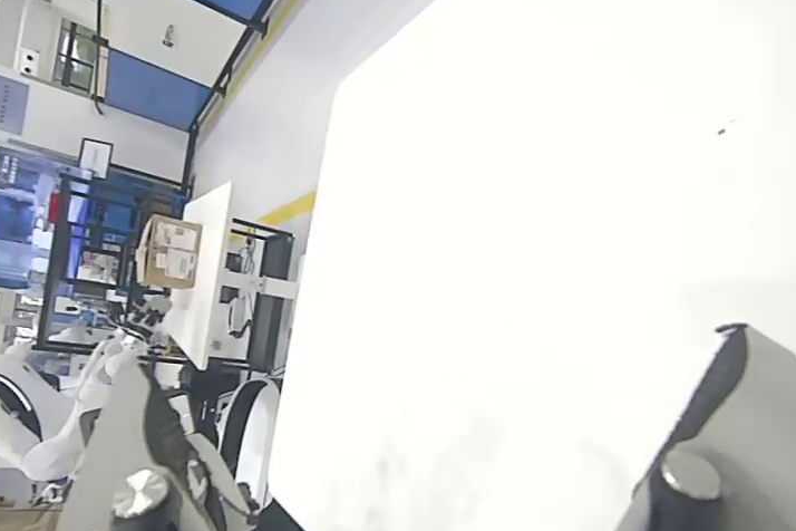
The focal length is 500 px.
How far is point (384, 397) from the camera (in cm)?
48.1
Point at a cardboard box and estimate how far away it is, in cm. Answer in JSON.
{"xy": [170, 242], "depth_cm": 171.4}
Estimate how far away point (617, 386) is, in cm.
28.1
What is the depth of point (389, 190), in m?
0.53
